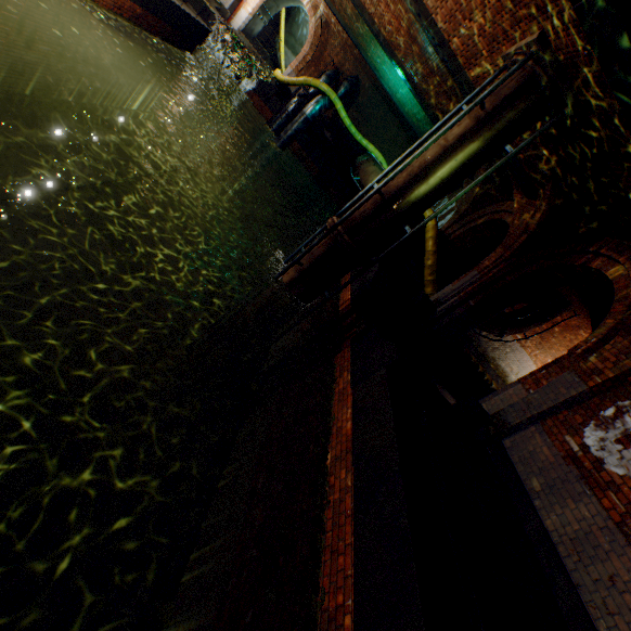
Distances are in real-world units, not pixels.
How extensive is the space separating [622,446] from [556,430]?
85cm

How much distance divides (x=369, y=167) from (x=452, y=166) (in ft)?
25.6

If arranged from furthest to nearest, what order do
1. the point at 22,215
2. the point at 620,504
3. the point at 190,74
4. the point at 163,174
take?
1. the point at 190,74
2. the point at 163,174
3. the point at 22,215
4. the point at 620,504

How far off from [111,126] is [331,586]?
1575 cm

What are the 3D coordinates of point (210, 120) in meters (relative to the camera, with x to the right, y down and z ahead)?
(-5.95, -11.12, 20.12)

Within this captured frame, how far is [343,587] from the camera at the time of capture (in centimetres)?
341

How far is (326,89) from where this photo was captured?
700 inches

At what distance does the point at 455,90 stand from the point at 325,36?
13.7 m

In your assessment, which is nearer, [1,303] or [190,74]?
[1,303]

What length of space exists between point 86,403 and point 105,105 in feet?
37.9

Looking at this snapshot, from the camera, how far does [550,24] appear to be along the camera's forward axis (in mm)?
4838

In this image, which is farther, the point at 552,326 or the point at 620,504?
the point at 552,326

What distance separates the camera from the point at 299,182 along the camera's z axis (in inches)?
825

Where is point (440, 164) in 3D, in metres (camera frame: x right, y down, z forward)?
(2.28, -2.75, 6.26)

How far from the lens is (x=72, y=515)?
18.5 feet

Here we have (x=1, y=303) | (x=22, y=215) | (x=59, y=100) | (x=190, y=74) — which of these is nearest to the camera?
(x=1, y=303)

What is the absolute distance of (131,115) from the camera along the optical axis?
47.3ft

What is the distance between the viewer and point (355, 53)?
757 inches

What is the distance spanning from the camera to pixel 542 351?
1601 cm

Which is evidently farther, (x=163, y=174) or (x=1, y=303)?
(x=163, y=174)

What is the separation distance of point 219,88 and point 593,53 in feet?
65.8

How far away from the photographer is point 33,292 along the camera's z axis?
777cm

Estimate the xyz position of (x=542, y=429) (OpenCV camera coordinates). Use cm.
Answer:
(366, 184, 546)
